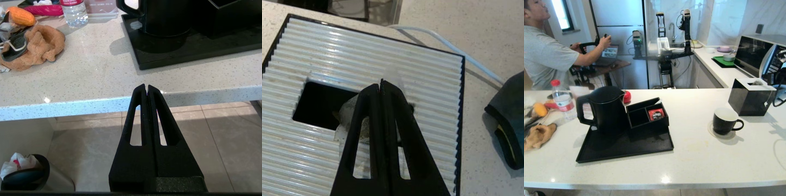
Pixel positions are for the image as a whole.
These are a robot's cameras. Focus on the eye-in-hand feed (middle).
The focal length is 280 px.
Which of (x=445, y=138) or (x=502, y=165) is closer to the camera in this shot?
(x=445, y=138)

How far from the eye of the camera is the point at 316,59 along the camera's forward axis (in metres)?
0.178

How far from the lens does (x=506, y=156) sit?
1.088ft

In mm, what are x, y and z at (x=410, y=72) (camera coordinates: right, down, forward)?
(11, -17, 185)

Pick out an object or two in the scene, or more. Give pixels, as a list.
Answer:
- tea bag (349, 116)

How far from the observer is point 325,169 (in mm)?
145

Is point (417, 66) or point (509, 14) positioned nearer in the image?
point (417, 66)

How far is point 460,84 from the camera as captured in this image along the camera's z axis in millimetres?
187

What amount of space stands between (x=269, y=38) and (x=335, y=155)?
27.1 centimetres

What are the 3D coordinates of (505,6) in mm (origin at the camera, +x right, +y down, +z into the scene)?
(183, -150, 481)

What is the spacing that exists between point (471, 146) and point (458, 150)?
181 millimetres

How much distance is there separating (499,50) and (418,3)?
14.2 cm

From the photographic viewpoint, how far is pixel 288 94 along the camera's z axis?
0.162 meters

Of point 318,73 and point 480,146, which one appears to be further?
point 480,146

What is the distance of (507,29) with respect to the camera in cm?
45.5

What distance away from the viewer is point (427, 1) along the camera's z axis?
45.6 centimetres

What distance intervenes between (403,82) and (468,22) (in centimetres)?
30.7

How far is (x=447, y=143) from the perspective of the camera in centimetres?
16.5
